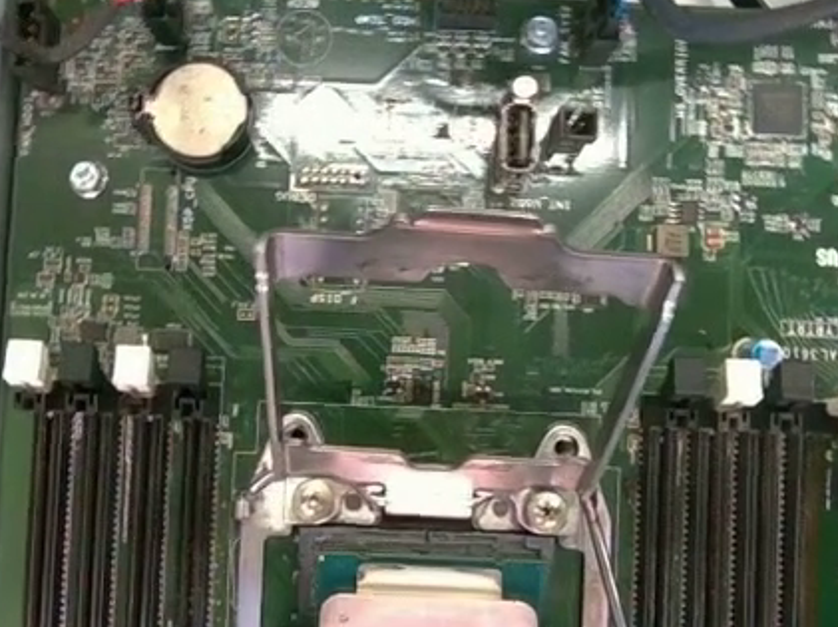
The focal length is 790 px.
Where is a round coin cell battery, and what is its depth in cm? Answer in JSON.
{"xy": [194, 114], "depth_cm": 16.1}
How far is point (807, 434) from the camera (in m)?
0.158
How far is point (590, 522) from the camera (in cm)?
16.1
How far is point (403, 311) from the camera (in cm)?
16.5
